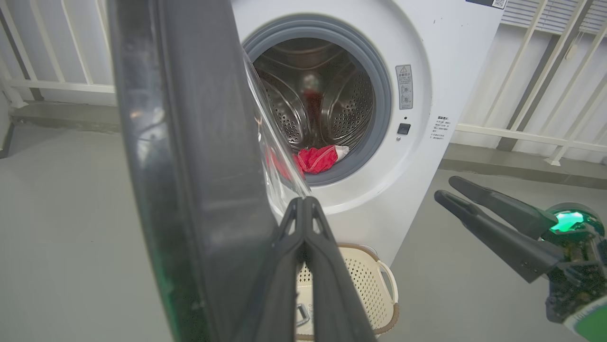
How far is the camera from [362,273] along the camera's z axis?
0.64 meters

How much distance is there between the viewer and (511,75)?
3.964ft

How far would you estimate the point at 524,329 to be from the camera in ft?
2.02

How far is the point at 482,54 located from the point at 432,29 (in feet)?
0.33

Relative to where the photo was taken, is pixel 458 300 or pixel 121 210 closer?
pixel 458 300

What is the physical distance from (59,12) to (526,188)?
2646 millimetres

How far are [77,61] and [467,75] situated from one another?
173.7 cm

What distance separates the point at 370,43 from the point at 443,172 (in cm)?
119.7

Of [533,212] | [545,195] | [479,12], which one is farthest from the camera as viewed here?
[545,195]

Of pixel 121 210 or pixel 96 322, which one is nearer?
pixel 96 322

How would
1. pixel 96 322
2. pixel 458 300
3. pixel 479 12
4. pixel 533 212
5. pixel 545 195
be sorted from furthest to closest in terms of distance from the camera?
1. pixel 545 195
2. pixel 458 300
3. pixel 96 322
4. pixel 479 12
5. pixel 533 212

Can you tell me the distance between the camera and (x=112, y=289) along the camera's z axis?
1.997 feet

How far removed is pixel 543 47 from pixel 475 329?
5.103 ft

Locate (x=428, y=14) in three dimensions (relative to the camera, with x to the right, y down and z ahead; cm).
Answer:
(19.5, -26.7, 35.0)

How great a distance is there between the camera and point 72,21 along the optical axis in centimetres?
104.2

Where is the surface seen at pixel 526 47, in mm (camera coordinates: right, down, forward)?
(1176, -721, 1143)

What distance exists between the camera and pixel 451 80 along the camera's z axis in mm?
403

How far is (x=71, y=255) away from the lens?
2.228ft

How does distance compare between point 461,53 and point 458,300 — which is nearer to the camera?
point 461,53

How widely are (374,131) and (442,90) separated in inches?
5.47

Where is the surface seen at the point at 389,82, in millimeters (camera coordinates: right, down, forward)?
(159, -191, 430)

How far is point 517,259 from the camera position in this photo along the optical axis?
0.459 feet

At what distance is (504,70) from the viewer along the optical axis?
1.27m
